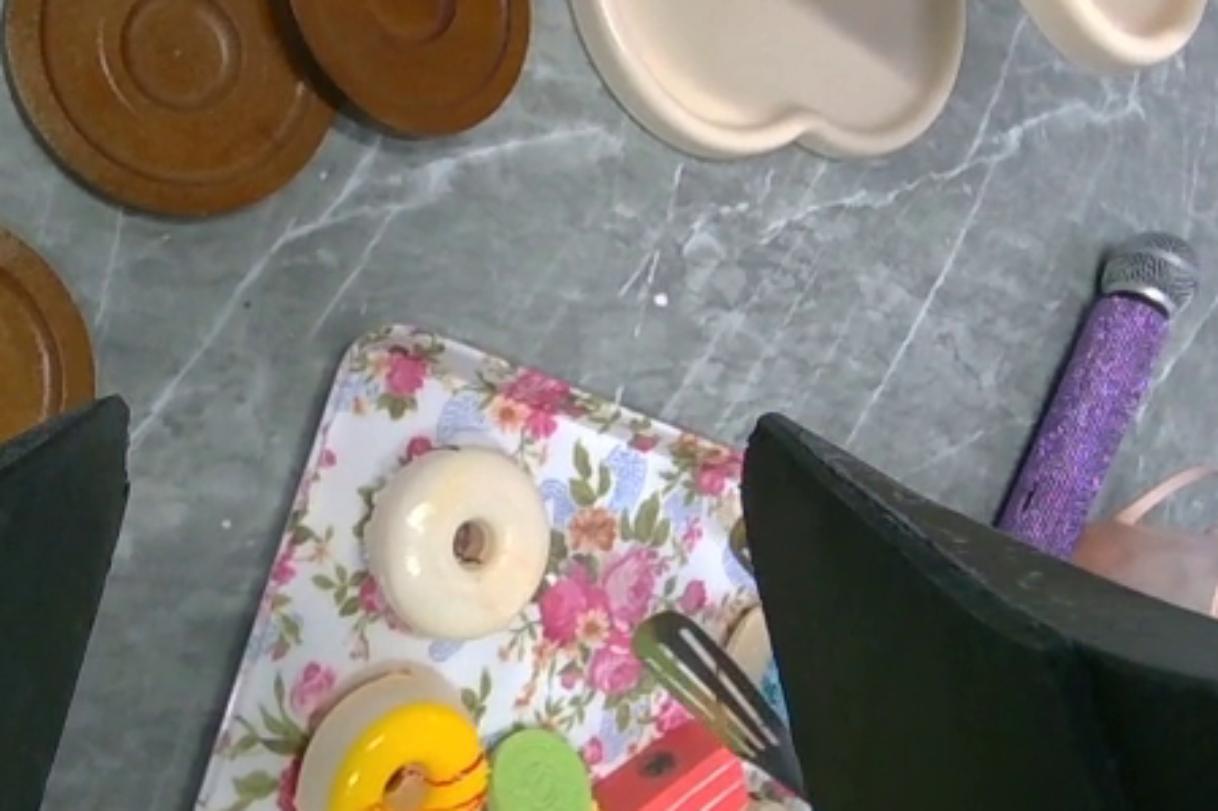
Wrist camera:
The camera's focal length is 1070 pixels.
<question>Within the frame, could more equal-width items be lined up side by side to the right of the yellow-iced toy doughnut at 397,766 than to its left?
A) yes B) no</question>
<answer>A</answer>
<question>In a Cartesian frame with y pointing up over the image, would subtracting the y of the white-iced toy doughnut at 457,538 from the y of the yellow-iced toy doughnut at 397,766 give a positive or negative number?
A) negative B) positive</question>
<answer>A</answer>
